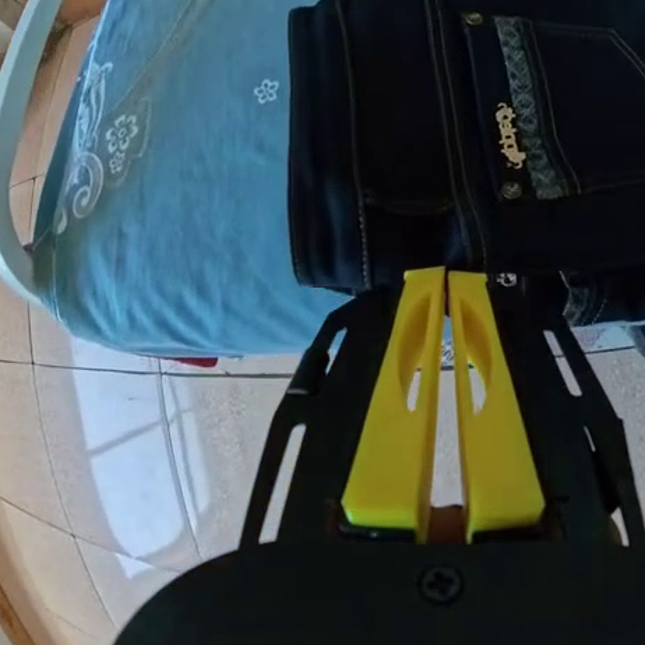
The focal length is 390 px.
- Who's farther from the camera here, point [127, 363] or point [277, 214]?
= point [127, 363]
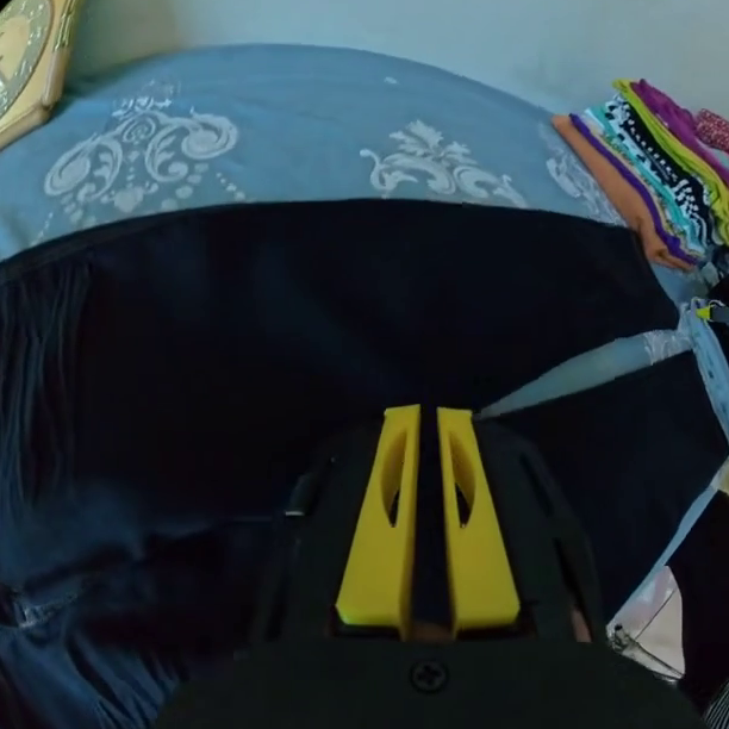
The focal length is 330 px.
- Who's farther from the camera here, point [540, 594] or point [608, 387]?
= point [608, 387]
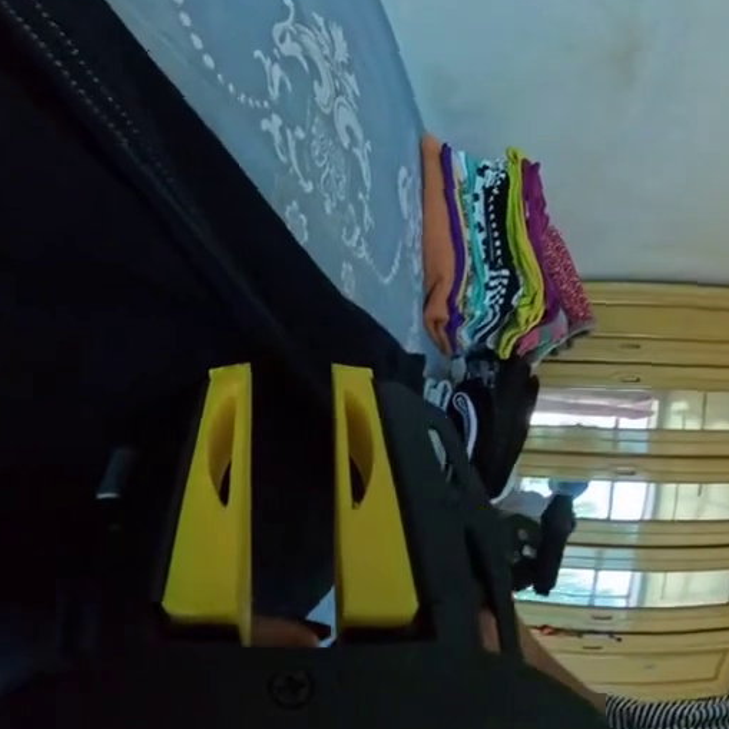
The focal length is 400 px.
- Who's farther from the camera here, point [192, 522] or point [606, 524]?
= point [606, 524]
